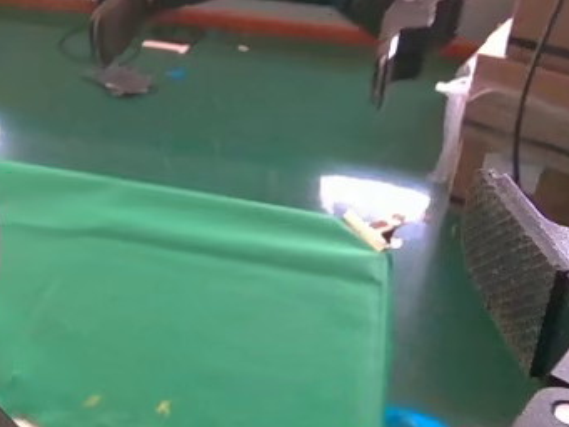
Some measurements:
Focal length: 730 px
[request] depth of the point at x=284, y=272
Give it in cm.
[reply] about 78.9 cm
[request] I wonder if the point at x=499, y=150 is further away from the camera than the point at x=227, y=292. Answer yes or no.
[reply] yes
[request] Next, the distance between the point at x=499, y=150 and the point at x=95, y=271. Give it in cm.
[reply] about 148.4 cm
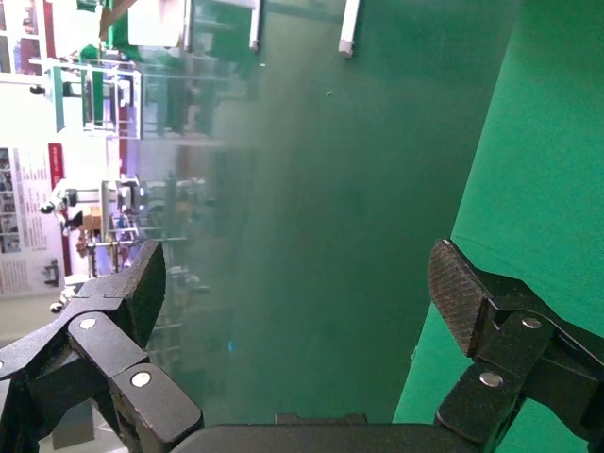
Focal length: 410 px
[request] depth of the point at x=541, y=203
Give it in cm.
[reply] about 29.4 cm
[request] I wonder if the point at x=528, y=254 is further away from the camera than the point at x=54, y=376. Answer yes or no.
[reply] yes
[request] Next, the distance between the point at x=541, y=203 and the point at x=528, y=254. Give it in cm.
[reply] about 3.7 cm
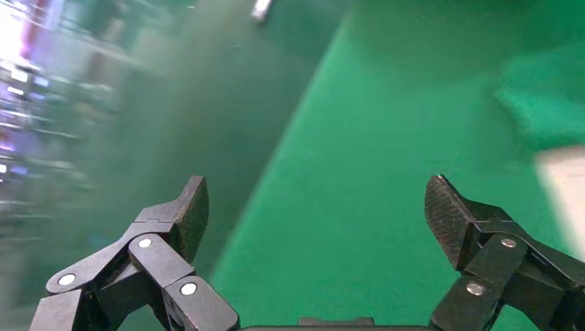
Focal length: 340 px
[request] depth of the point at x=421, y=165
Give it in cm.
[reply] about 26.5 cm
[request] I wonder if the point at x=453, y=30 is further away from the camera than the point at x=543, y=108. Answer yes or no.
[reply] yes
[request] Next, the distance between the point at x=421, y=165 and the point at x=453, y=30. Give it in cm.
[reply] about 10.8 cm
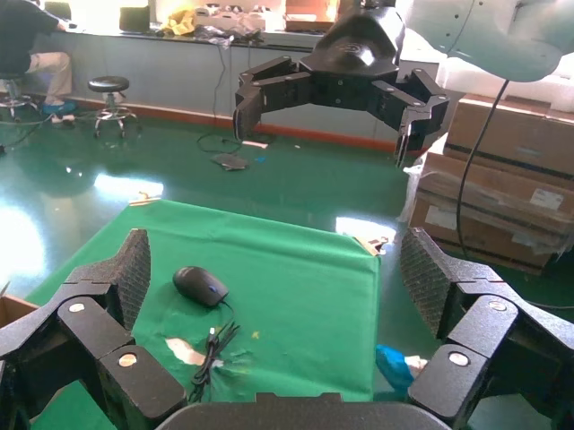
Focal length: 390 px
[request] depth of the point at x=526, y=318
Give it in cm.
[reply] about 10.8 cm
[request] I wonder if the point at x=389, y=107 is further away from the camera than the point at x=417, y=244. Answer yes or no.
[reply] yes
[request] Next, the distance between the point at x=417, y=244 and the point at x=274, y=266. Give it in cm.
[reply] about 61.5 cm
